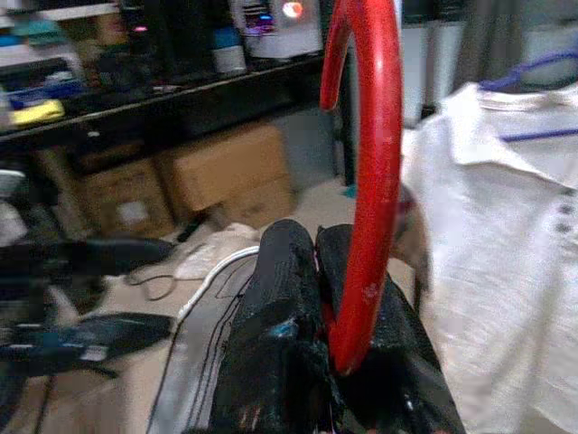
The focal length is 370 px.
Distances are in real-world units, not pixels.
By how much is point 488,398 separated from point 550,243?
0.221 metres

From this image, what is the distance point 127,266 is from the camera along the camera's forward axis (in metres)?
0.250

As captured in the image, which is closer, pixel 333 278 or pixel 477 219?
pixel 333 278

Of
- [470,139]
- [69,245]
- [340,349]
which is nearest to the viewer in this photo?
[340,349]

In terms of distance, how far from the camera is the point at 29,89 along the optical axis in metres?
1.231

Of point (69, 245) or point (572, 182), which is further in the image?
point (572, 182)

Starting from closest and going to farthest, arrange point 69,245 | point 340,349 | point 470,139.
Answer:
point 340,349 → point 69,245 → point 470,139

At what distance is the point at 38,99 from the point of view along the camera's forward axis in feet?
4.083

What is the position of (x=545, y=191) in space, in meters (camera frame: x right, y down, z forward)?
(0.297, -0.024, 0.420)

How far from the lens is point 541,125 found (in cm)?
43.2

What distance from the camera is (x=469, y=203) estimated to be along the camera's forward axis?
448mm

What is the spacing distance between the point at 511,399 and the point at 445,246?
8.74 inches

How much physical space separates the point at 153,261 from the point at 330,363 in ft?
0.727

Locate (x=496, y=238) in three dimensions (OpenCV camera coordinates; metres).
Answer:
(0.257, 0.032, 0.449)

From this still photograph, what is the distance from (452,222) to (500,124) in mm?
132

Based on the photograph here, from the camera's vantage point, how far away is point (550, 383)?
0.469m

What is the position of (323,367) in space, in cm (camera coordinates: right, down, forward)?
(0.6, 2.6, 6.0)

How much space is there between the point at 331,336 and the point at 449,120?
0.422 meters

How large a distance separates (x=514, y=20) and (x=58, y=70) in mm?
1582

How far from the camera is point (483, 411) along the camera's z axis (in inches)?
19.05

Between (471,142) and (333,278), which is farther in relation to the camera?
(471,142)

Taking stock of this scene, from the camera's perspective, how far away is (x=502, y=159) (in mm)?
411

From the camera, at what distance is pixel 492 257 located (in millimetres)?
455
